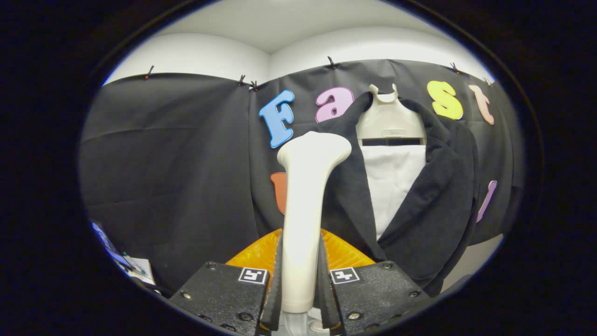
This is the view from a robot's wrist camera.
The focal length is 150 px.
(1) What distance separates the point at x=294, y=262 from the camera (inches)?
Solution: Close to 3.6 inches.
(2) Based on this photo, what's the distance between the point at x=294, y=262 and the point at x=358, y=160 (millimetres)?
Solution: I get 202 millimetres.
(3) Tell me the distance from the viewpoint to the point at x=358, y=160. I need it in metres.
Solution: That's 0.239 metres.
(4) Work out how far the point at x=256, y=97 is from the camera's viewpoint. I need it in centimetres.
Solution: It's 84.5 centimetres away.
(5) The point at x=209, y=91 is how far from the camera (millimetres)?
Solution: It's roughly 586 millimetres from the lens.
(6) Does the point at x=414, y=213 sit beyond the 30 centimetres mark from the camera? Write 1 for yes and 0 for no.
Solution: 0
